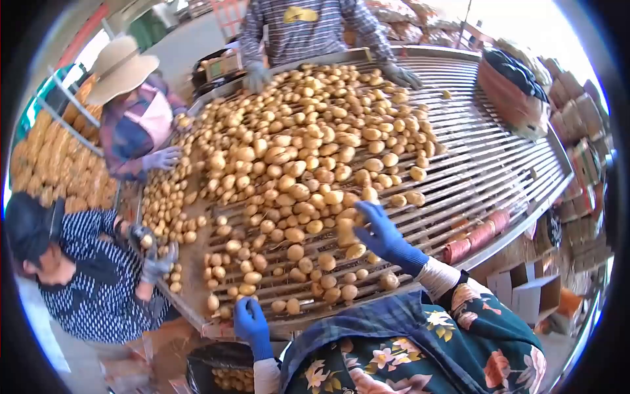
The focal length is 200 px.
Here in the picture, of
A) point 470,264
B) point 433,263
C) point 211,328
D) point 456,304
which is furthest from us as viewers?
point 211,328

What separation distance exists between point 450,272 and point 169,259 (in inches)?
26.25

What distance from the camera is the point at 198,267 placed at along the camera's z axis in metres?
0.556

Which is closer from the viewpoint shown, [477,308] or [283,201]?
[477,308]

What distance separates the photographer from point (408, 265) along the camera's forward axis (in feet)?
1.126

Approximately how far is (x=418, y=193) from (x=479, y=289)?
12.32 inches

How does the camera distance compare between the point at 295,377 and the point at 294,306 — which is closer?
the point at 295,377

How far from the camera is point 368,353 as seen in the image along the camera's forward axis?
17.4cm

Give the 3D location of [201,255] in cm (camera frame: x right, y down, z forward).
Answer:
(-35.5, 17.1, 56.4)

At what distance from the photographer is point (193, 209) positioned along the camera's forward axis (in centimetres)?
61.7

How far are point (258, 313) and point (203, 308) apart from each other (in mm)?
241

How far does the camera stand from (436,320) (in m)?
0.184

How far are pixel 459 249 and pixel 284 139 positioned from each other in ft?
1.903

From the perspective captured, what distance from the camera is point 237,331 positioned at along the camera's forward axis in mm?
396

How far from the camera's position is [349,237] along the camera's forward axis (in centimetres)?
47.5

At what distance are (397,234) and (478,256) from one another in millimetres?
278

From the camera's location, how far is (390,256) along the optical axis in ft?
1.194

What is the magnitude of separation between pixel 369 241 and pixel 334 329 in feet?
0.683

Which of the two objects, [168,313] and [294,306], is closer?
[294,306]

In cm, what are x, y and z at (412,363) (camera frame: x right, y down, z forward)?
(9.8, 15.8, 13.1)

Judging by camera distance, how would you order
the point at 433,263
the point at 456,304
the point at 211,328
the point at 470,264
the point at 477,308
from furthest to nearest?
the point at 211,328, the point at 470,264, the point at 433,263, the point at 456,304, the point at 477,308

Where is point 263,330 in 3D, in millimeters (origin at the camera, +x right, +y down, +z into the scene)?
(-115, 303, 395)

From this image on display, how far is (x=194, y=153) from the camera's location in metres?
0.692
